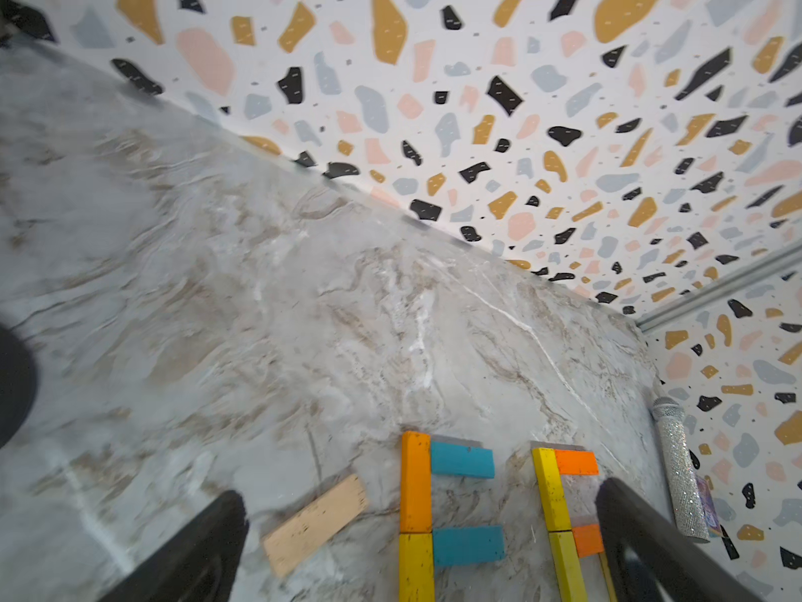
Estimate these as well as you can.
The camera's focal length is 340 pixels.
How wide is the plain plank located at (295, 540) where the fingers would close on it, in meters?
0.031

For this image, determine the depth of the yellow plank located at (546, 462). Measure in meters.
0.445

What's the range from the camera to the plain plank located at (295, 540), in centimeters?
27.0

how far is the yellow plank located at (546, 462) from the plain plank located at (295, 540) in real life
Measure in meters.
0.323

